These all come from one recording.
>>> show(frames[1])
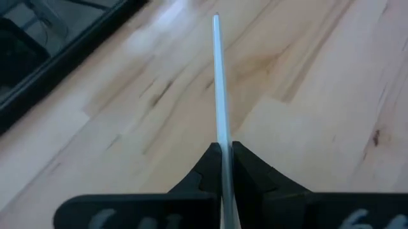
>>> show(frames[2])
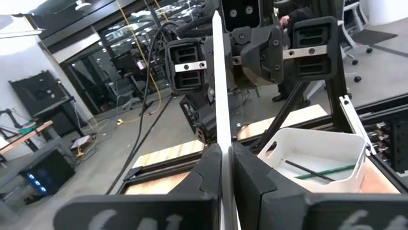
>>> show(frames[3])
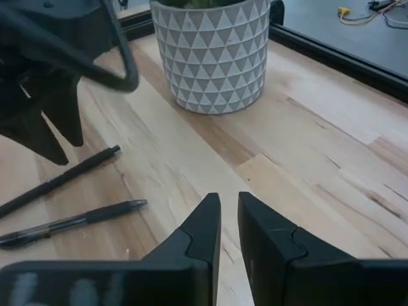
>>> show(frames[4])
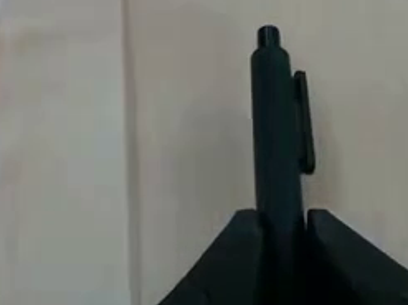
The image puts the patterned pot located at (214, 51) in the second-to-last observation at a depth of 28.3 centimeters.
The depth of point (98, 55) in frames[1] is 26.7 centimeters.
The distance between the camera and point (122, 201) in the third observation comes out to 26.6 centimeters.
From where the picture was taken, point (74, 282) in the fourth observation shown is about 13.9 centimeters away.
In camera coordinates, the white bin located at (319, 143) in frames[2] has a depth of 49.8 centimeters.
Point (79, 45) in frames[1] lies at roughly 26.4 centimeters from the camera.
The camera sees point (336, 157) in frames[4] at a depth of 14.1 centimeters.
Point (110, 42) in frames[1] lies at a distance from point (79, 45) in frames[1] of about 3.7 centimeters.
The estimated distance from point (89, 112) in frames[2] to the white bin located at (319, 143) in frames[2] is 576.1 centimeters.
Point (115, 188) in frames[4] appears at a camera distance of 14.9 centimeters.
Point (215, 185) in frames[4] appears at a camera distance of 14.4 centimeters.
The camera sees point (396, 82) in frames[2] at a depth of 219.8 centimeters.
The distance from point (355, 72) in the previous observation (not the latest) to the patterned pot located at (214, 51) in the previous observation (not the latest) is 21.2 centimeters.
